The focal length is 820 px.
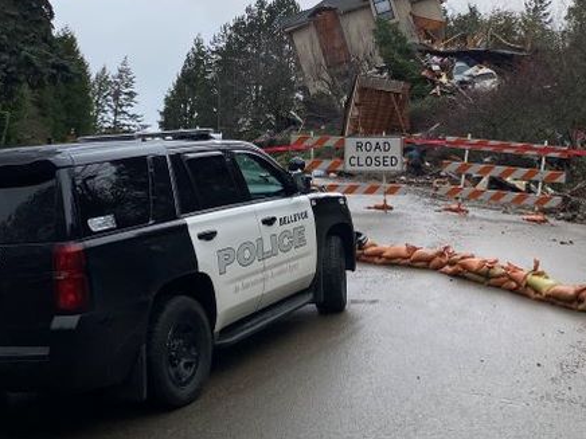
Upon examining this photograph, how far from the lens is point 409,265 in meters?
10.8

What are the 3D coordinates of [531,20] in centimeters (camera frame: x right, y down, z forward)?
(1449, -1208, 5016)

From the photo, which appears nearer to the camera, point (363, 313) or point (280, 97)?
point (363, 313)

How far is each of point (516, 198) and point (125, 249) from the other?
14.2 m

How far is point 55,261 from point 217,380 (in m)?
1.97

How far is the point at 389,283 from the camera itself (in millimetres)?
9832

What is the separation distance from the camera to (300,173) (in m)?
7.99

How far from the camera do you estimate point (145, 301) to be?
512 centimetres

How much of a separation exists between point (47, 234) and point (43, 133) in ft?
116

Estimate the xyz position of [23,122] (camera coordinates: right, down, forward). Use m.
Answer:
(-10.97, -3.94, 33.64)

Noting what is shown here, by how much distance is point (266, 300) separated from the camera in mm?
6743

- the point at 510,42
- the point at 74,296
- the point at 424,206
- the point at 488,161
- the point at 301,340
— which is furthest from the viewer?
the point at 510,42

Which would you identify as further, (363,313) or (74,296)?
(363,313)

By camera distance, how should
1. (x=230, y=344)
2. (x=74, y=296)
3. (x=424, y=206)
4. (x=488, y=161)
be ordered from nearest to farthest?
(x=74, y=296), (x=230, y=344), (x=424, y=206), (x=488, y=161)

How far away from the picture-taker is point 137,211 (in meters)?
5.41

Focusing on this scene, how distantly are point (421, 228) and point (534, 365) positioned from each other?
27.8ft

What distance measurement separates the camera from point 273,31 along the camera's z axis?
68.9m

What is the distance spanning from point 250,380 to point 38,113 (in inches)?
1384

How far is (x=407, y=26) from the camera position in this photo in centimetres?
5540

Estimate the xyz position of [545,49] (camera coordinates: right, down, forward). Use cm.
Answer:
(976, -661, 3194)

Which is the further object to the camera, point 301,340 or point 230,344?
point 301,340

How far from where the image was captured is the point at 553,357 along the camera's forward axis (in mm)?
6729

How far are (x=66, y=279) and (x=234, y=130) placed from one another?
175 feet
